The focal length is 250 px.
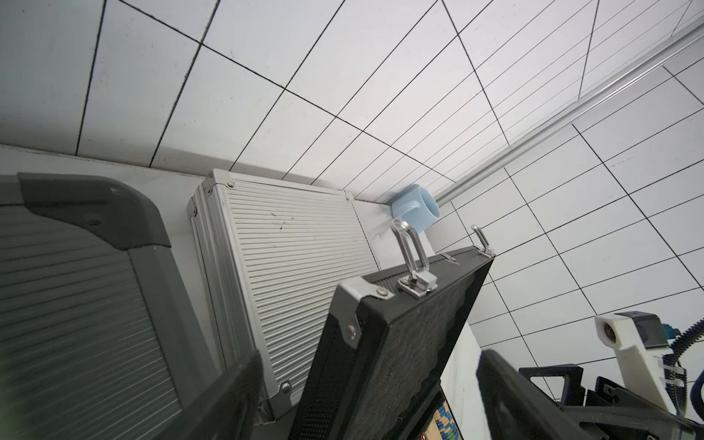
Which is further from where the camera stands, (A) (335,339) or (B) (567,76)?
(B) (567,76)

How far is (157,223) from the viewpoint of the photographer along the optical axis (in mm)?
146

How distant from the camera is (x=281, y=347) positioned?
0.645 ft

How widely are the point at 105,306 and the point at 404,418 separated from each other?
1.021 feet

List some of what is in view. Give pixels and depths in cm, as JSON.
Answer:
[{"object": "silver case", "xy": [290, 266], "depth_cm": 23.9}]

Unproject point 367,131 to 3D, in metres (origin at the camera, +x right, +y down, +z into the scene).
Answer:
(0.012, -0.126, 0.375)

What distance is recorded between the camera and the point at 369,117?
35.2cm

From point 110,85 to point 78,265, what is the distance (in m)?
0.17

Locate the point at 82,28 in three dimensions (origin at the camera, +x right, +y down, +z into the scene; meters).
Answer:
(-0.187, -0.121, 0.166)

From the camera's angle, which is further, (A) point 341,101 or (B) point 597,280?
(B) point 597,280

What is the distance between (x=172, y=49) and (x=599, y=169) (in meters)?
0.77

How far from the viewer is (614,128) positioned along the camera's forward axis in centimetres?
53.6

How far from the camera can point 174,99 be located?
227mm

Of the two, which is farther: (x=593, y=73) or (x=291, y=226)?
(x=593, y=73)

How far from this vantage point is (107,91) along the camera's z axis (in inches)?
7.94

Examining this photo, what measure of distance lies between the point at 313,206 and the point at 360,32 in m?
0.18

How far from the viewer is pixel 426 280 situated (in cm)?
13.4

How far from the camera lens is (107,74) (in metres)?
0.19
